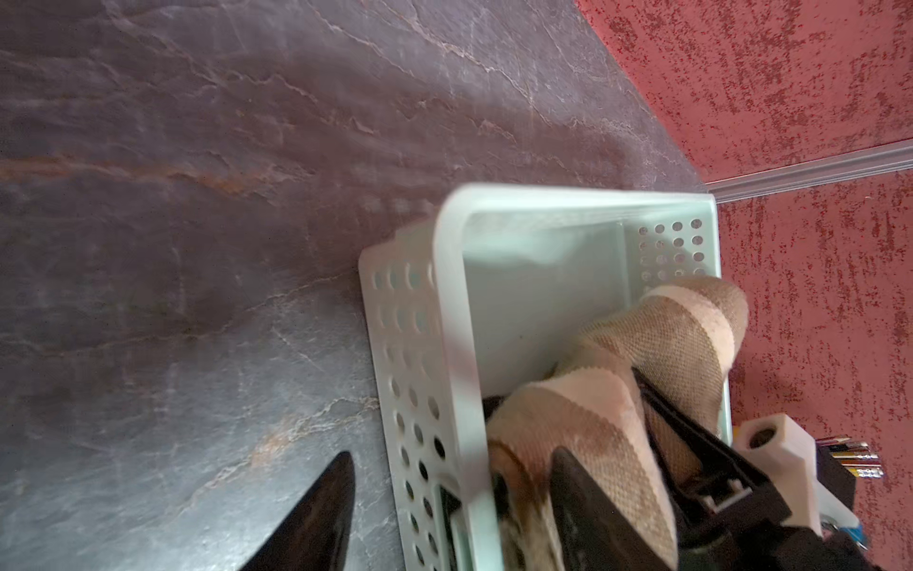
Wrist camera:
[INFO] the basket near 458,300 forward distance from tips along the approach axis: 1.0 inches.
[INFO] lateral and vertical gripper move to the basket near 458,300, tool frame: 0.1 inches right; 1.5 inches up.
